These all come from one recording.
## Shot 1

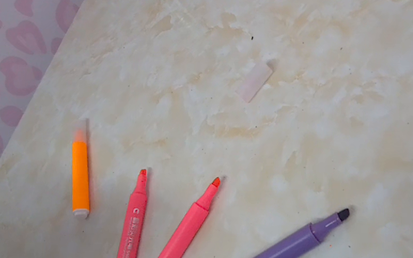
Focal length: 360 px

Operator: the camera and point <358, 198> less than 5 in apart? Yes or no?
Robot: No
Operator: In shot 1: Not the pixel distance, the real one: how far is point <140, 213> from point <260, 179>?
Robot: 5.0 in
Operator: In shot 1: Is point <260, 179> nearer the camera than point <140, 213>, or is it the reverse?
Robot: Point <260, 179>
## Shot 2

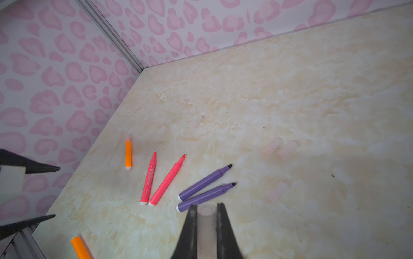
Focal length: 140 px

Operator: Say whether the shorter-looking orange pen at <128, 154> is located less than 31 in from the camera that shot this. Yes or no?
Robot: Yes
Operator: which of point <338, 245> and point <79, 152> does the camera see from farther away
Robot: Point <79, 152>
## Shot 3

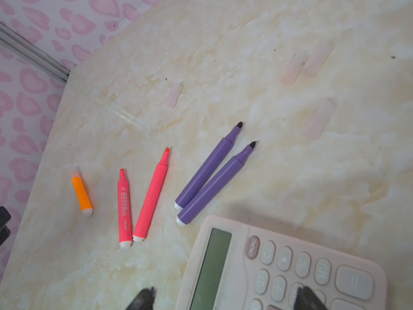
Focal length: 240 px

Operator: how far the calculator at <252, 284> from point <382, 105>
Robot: 7.3 in
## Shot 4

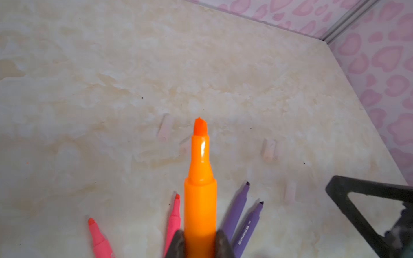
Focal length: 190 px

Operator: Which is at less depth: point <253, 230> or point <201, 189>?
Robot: Point <201, 189>
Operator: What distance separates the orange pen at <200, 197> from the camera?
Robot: 3.1 in
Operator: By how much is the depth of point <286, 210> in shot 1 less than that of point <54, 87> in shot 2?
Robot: 10.9 in
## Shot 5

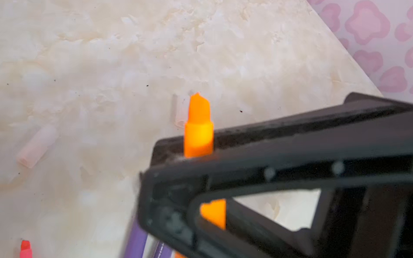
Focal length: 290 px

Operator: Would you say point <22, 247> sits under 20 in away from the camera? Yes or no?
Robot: Yes
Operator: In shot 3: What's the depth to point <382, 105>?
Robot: 7.9 in
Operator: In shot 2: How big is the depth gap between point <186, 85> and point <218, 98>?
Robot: 3.9 in
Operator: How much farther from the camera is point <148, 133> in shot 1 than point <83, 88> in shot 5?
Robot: 4.2 in
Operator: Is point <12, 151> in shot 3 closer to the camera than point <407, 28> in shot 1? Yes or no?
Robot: No
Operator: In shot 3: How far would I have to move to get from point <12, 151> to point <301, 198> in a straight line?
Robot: 29.6 in
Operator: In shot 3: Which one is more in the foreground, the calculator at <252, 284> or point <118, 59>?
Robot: The calculator at <252, 284>
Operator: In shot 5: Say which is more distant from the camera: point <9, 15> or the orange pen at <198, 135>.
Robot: Point <9, 15>
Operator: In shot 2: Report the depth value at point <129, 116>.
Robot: 22.0 in
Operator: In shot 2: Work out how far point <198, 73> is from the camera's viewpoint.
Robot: 20.2 in
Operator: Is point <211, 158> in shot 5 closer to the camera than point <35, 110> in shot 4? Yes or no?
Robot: Yes
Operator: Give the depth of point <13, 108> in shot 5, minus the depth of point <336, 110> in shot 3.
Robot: 1.4 in
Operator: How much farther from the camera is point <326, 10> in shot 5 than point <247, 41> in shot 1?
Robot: 12.8 in
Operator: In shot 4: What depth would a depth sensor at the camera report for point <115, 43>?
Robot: 12.3 in
